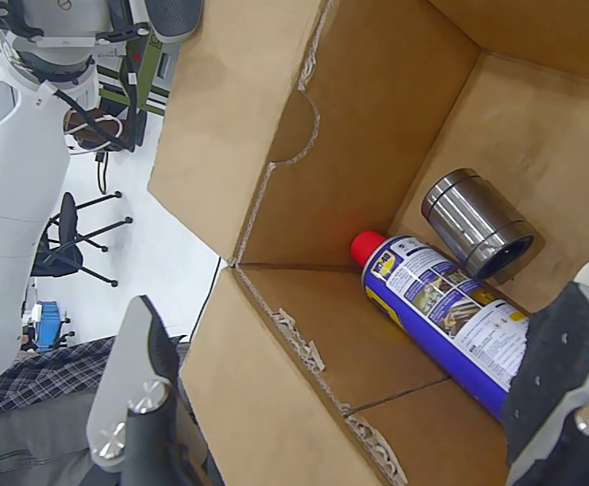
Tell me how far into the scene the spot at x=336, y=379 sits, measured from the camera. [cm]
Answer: About 21.9 cm.
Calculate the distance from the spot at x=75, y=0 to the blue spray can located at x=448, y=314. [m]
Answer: About 0.341 m.
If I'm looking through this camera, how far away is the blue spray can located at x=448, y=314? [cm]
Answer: About 24.3 cm.
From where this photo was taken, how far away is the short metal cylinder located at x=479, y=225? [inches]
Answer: About 9.6 in.
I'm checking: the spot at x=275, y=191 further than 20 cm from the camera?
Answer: Yes.
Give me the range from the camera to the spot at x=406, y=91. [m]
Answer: About 0.286 m.
